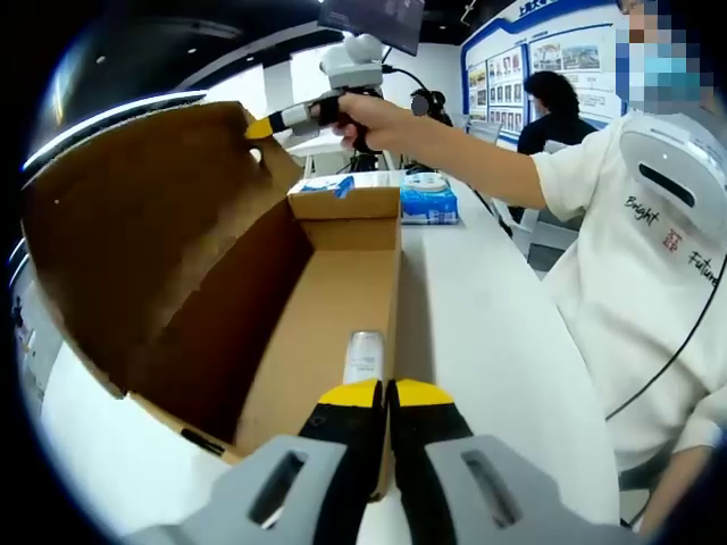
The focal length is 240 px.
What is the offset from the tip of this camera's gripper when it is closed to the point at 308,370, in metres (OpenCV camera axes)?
(-0.061, 0.032, 0.066)

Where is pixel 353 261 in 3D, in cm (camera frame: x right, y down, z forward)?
(-3.5, -1.9, 31.1)

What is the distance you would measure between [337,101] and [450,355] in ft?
0.956

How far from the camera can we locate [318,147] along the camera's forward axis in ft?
5.985

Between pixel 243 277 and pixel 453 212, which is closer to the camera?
pixel 243 277

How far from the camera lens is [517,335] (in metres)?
0.204

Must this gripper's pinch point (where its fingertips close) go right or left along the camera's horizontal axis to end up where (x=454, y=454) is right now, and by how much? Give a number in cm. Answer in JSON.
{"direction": "right", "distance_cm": 2.4}

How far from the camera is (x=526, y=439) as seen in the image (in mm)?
124

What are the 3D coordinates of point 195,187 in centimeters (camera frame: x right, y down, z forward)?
(-20.2, -9.6, 18.9)

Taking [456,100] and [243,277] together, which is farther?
[456,100]

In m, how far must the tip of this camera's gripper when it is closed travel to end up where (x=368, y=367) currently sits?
0.035

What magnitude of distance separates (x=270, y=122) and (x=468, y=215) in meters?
0.366

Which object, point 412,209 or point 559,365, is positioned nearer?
point 559,365

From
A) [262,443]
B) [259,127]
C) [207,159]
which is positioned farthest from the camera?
[259,127]

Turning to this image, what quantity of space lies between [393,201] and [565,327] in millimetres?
251

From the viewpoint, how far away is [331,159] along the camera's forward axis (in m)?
2.971

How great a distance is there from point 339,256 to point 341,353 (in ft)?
0.508

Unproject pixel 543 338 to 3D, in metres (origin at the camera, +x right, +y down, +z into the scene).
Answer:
(0.165, 0.064, 0.195)

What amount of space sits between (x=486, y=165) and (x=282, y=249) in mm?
280

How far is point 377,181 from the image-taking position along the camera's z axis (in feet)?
1.981

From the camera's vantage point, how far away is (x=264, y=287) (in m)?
0.242

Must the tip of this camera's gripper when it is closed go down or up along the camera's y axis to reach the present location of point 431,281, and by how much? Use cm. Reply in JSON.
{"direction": "up", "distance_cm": 4.5}

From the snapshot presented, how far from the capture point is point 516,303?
23.8cm

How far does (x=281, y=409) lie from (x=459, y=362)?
15.6 cm

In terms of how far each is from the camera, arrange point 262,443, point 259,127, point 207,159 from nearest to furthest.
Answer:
point 262,443, point 207,159, point 259,127

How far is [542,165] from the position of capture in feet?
0.839

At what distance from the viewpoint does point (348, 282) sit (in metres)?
0.279
